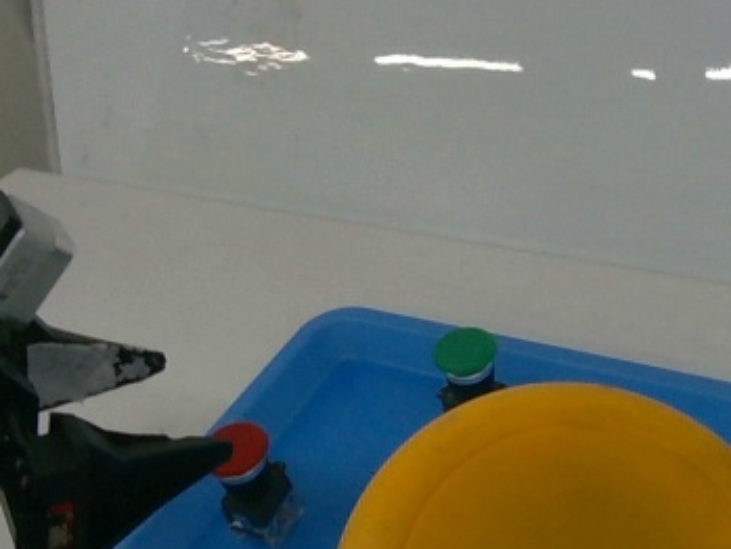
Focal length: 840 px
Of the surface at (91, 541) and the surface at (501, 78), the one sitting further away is the surface at (501, 78).
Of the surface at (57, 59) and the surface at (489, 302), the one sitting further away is the surface at (57, 59).
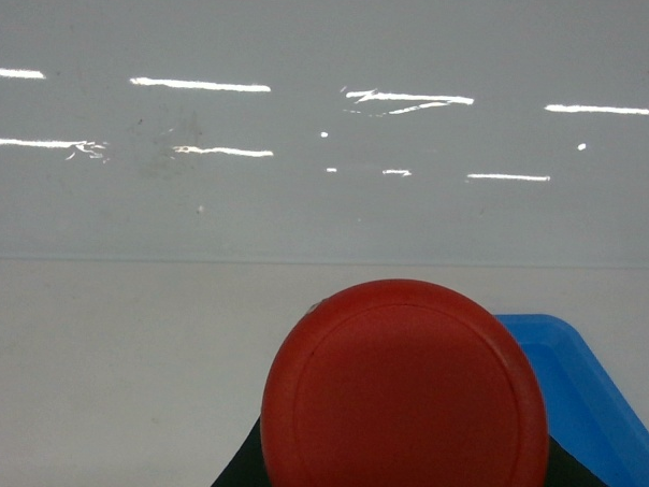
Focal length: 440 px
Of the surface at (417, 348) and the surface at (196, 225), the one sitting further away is the surface at (196, 225).
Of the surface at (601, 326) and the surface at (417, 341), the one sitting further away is the surface at (601, 326).
